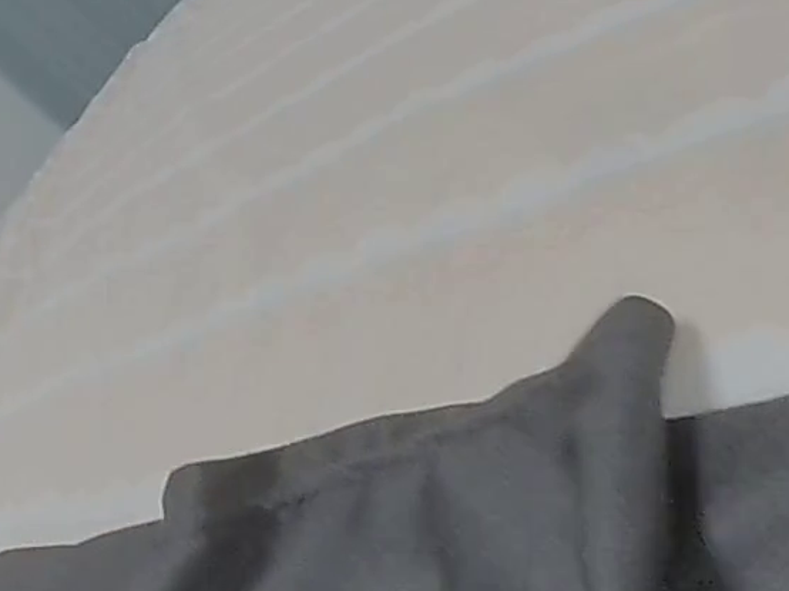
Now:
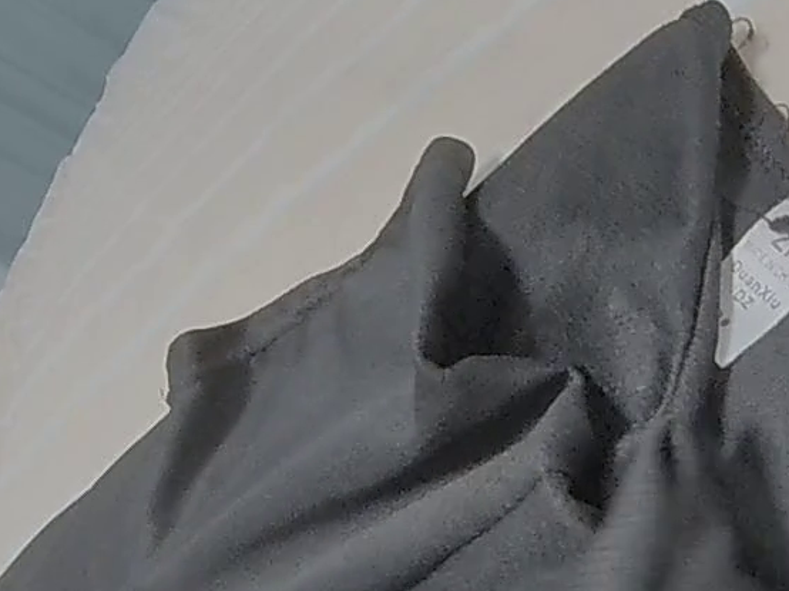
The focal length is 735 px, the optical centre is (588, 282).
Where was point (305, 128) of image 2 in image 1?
[434, 145]
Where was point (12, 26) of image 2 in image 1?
out of view
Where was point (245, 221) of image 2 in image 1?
[331, 248]
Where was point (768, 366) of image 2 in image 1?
out of view
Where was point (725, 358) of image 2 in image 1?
out of view
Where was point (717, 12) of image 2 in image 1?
out of view
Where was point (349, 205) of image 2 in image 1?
[493, 308]
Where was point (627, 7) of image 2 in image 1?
out of view
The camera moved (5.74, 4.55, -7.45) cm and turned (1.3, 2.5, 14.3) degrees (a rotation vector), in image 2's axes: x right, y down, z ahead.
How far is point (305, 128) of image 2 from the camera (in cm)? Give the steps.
In image 1: (434, 145)
Lens distortion: too large to triangulate
Estimated depth: about 32.9 cm
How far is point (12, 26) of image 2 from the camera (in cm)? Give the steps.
In image 1: out of view, so can't triangulate
Estimated depth: about 150.6 cm
